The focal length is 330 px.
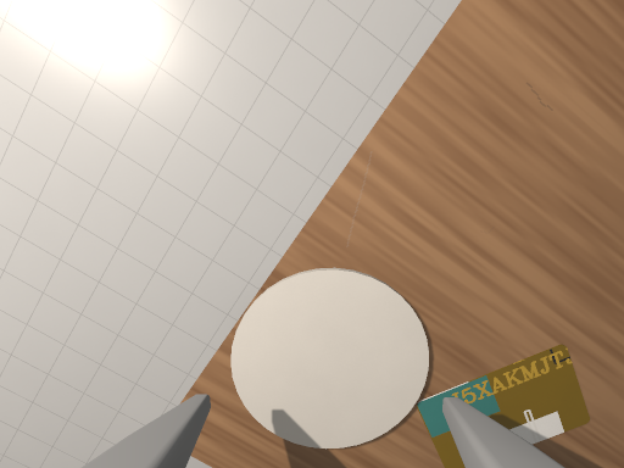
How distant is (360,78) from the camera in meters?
0.151

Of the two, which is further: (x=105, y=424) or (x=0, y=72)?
(x=105, y=424)

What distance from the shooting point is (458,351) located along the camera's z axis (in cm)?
17.1

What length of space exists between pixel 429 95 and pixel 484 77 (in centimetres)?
2.5

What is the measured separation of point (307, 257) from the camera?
0.164 meters

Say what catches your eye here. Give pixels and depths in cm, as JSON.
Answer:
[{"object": "card", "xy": [514, 401], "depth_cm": 17.4}, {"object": "coaster", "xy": [329, 358], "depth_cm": 16.8}]

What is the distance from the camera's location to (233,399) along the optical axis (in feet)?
0.580

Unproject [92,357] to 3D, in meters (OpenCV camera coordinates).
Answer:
(-0.117, 0.067, 0.174)

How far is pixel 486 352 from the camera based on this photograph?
17.1cm

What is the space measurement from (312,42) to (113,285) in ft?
0.491

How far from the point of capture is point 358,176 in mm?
157

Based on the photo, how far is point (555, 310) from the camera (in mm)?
166

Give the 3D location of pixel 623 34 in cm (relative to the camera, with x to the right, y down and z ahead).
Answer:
(13.5, -8.6, 14.7)

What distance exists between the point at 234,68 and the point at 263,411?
6.71 inches

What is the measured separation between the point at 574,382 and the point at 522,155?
5.01 inches

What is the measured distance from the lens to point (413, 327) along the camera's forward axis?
165mm
